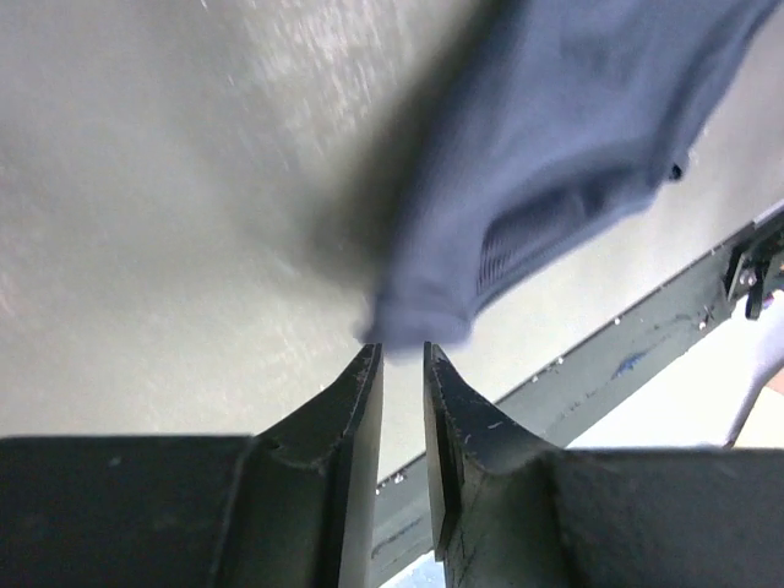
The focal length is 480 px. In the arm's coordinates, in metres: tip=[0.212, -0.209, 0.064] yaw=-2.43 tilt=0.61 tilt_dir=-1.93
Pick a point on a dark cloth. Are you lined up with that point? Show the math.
Dark cloth: at (570, 116)
Where the gripper would land if it went straight down: (330, 278)
Offset right in the image ≈ 0.105 m
Offset up in the image ≈ 0.050 m
Image right, in the arm's axes = (cos(yaw), sin(yaw)) = (cos(-2.43), sin(-2.43)) = (-0.757, -0.653)
Image up, in the arm's axes = (-sin(yaw), cos(yaw)) = (0.653, -0.757)
Move = offset right * image right + offset up * image up = 0.105 * (-0.757, -0.653) + 0.050 * (0.653, -0.757) = (-0.047, -0.106) m
Target = tip + move = (0.212, -0.209) + (-0.047, -0.106) = (0.165, -0.315) m
Length of the move = sqrt((-0.047)^2 + (-0.106)^2) = 0.116 m
Lined up (within 0.02 m)? 0.116 >= 0.02, so no
